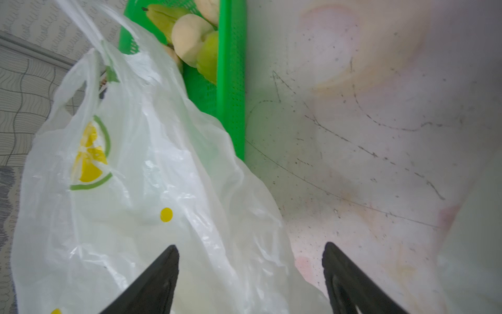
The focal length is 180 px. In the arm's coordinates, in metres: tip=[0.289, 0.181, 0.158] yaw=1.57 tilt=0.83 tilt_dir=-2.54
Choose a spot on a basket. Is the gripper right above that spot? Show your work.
Basket: pixel (220, 101)
Going straight down, the gripper lands at: (311, 218)
Gap right in the picture ≈ -0.060 m
Gap up in the picture ≈ 0.113 m
Picture right, in the arm's axes = (cos(yaw), sin(yaw)) = (cos(1.57), sin(1.57)) = (0.001, 1.000)
Picture up, in the arm's axes = (-sin(yaw), cos(yaw)) = (-1.000, 0.001)
Move = gap right × picture right + gap up × picture up = -0.060 × (0.001, 1.000) + 0.113 × (-1.000, 0.001) = (-0.113, -0.060) m
New position = tip + move = (0.289, 0.181) + (-0.113, -0.060) = (0.176, 0.121) m
Length of the move = √((-0.113)² + (-0.060)²) = 0.128 m
Lined up (within 0.02 m)? 0.128 ≥ 0.02, so no
